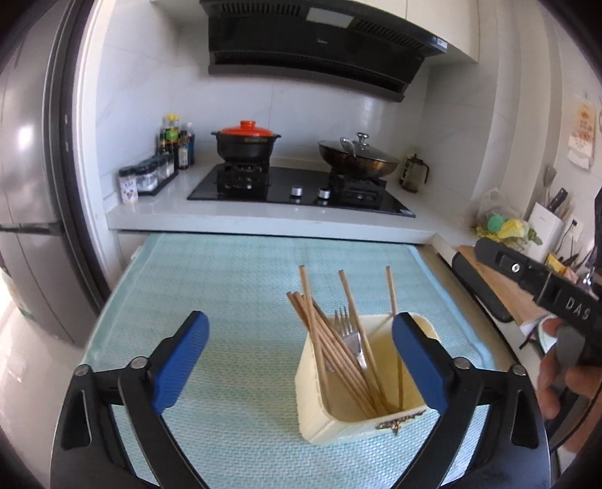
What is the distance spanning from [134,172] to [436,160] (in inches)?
47.76

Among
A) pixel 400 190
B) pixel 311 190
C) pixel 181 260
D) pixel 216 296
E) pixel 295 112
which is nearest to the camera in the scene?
pixel 216 296

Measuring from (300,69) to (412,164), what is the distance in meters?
0.696

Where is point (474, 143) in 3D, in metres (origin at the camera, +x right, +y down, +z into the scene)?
(0.701, -0.424, 0.662)

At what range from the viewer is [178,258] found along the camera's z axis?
0.486 m

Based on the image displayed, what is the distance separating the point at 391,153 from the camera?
42.56 inches

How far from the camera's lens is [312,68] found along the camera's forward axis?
75.8cm

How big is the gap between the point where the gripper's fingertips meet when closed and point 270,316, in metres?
0.284

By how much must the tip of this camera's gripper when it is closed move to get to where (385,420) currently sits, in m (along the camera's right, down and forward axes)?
(0.079, 0.120, 0.027)

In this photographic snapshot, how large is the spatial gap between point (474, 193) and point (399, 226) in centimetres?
41.2

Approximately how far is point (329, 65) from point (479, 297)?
98.7 centimetres

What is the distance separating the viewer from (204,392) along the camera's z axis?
257 millimetres

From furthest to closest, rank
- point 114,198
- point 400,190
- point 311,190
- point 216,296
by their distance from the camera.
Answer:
point 400,190 > point 311,190 > point 114,198 > point 216,296

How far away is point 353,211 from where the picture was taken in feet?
2.267

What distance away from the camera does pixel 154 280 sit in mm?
413

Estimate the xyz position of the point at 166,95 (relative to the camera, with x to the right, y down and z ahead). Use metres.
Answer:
(-0.584, -0.680, 0.735)

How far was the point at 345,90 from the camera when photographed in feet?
2.934

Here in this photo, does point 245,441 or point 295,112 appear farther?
point 295,112

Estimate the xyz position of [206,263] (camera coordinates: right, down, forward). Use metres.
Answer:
(-0.205, 0.031, 0.486)

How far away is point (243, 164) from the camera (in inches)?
29.56

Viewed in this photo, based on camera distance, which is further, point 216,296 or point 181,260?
point 181,260

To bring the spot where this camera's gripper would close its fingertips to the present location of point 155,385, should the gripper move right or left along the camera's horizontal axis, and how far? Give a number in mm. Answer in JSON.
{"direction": "left", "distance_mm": 51}

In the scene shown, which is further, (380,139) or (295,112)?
(380,139)

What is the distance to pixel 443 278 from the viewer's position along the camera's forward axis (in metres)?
0.566

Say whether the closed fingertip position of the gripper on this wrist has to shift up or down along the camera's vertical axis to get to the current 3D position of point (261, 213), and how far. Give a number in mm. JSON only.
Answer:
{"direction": "up", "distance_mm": 130}

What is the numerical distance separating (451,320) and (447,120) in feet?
2.965

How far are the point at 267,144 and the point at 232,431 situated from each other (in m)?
0.778
